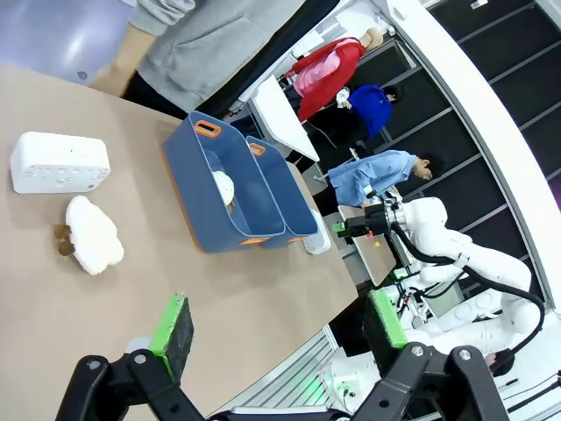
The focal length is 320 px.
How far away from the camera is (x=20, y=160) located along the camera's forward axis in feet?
0.893

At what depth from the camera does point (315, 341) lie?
102.4cm

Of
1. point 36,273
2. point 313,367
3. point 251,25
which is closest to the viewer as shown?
point 36,273

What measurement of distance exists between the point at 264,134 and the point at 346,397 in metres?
1.130

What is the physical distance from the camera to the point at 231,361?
48.0cm

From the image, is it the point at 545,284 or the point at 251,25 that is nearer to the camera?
the point at 251,25

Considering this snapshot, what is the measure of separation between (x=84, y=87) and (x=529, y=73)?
5298 millimetres

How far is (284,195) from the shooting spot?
90.4 centimetres

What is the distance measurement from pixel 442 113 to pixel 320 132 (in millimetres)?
2147

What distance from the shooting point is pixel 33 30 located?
1.309 m

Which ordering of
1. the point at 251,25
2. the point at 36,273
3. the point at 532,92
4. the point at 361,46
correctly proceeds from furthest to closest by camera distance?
1. the point at 532,92
2. the point at 361,46
3. the point at 251,25
4. the point at 36,273

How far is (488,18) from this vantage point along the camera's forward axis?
3536 mm

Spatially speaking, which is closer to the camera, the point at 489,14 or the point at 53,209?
the point at 53,209

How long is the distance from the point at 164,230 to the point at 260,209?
258mm

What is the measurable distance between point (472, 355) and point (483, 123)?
16.094 ft

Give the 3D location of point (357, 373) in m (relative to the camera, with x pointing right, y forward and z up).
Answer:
(0.253, 0.938, -0.519)

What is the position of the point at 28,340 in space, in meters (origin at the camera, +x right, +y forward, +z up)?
(-0.261, 0.236, -0.130)

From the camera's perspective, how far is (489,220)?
403.1cm

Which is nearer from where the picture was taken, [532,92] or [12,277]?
[12,277]

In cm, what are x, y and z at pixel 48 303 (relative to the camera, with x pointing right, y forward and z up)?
(-25.9, 27.9, -9.9)

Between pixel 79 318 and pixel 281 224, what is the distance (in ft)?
1.503

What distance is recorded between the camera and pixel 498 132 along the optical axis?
12.180 feet

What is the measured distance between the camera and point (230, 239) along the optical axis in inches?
21.08
